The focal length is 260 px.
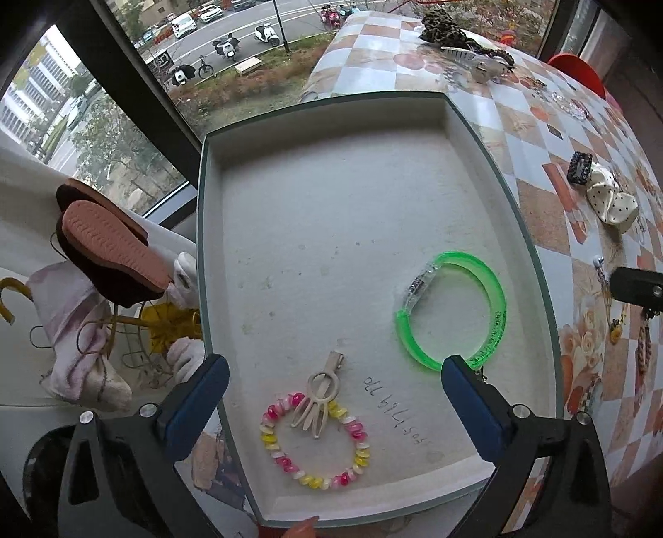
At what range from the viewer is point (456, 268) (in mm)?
160

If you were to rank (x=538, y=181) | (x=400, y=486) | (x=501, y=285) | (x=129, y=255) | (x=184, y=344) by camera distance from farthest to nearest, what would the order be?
1. (x=184, y=344)
2. (x=129, y=255)
3. (x=538, y=181)
4. (x=501, y=285)
5. (x=400, y=486)

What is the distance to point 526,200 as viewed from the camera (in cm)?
17.4

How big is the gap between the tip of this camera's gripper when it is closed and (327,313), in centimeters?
3.3

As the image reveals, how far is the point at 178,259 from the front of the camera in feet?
1.765

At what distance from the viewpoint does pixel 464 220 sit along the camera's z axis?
168mm

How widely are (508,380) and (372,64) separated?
35.5 cm

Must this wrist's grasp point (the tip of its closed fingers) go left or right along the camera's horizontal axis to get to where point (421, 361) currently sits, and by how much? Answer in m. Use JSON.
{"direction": "right", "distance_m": 0.052}

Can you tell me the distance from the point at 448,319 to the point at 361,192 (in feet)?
0.352

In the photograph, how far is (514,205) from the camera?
0.137m

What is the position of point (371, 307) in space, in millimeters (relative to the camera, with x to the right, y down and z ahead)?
(23, 16, 158)

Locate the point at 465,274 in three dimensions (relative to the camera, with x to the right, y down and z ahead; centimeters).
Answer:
(8.9, -0.6, 15.8)

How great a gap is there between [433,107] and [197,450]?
35.7cm

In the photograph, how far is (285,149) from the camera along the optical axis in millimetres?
193

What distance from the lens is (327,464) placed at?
0.136 meters

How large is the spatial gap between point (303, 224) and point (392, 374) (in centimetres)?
11.6

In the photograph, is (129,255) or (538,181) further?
(129,255)

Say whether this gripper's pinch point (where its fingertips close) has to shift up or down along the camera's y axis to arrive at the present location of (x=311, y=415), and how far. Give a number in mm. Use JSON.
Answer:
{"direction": "down", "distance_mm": 48}

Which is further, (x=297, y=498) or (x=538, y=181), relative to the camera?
(x=538, y=181)

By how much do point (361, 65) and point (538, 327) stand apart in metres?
0.329

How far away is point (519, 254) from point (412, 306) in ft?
0.290

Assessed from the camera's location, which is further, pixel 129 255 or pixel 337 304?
pixel 129 255

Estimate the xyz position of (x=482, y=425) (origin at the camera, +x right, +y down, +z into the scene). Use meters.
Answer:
(0.049, 0.047, 0.065)

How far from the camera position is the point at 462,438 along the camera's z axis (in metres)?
0.134

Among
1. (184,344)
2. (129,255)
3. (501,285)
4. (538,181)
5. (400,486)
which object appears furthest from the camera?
(184,344)

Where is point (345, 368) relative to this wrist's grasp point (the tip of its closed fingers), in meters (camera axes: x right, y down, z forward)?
(0.007, 0.018, 0.020)

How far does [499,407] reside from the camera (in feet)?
0.209
